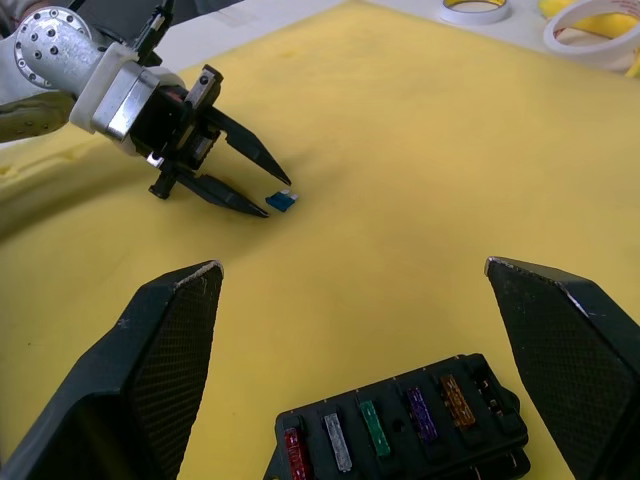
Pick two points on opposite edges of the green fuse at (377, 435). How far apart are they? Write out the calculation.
True size ~ 1.9 cm
Opposite edges: (366, 402), (384, 455)
Size in the image = sqrt((384 - 366)**2 + (455 - 402)**2) = 56 px
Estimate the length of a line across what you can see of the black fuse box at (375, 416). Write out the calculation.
True size ~ 9.1 cm
Opposite edges: (278, 416), (519, 416)
Size in the image = 519 - 278 = 241 px
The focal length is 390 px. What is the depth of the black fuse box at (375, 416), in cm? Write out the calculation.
Depth = focal length * true size / size in the image = 390 * 9.1 / 241 = 14.7 cm
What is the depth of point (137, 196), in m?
0.313
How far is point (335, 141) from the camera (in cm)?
32.7
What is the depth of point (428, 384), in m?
0.155
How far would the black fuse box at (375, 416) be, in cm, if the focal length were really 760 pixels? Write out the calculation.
Depth = focal length * true size / size in the image = 760 * 9.1 / 241 = 28.7 cm
